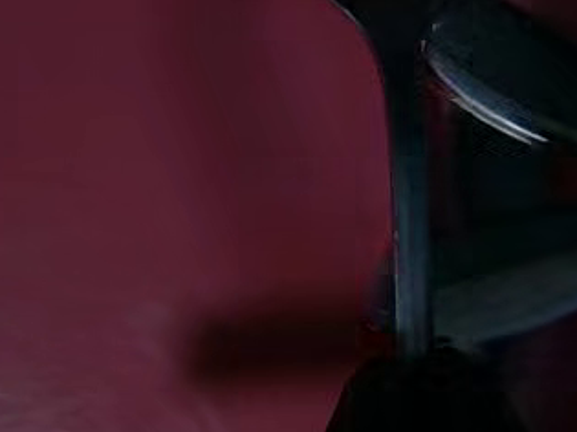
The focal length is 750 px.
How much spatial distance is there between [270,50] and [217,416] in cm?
5.8

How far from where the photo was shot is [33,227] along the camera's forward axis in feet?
0.40

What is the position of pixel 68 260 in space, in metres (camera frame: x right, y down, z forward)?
(-0.034, 0.007, 0.121)

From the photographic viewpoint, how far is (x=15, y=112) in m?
0.12

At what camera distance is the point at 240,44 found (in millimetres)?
115

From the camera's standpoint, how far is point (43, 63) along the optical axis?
0.389 feet

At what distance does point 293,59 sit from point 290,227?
0.03 metres

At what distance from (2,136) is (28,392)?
0.04m

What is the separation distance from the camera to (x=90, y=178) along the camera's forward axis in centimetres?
11.9

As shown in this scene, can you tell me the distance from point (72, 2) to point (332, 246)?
2.13 inches

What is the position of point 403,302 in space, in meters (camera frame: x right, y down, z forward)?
(0.015, 0.011, 0.095)

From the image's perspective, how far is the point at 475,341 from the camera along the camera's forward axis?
107 millimetres

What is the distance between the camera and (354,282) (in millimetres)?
118

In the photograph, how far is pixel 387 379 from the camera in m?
0.09

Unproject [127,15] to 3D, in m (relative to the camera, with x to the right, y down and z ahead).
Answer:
(-0.024, -0.030, 0.116)

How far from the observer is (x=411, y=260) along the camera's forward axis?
0.307 ft

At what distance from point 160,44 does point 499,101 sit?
52 millimetres

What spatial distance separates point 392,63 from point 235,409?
60 mm
